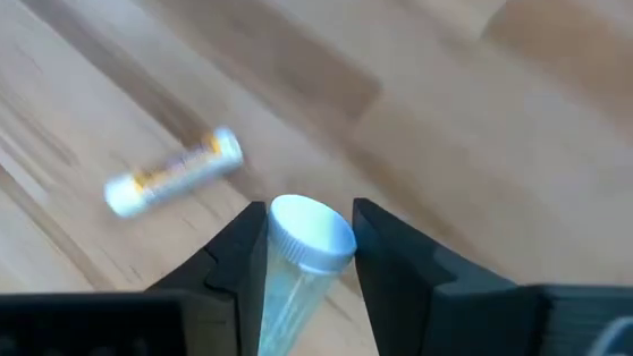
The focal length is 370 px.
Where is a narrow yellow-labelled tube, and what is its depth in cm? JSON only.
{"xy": [175, 172], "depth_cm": 19.0}
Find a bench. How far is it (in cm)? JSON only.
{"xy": [452, 107], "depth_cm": 17.0}
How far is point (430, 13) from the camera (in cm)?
17.3
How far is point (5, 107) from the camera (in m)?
0.23
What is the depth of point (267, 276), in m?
0.10
